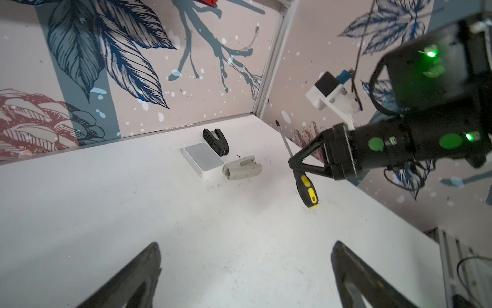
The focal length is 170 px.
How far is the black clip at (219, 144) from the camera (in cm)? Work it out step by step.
Actual size: about 8.3 cm
Opposite edges: (210, 131), (226, 154)
Apparent size = sqrt((226 - 210)^2 + (154 - 131)^2) = 28 px
Depth = focal length * actual size / apparent size = 170 * 8.3 / 28 = 50.4 cm
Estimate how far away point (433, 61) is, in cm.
15.7
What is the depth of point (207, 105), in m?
0.647
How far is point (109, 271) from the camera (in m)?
0.242
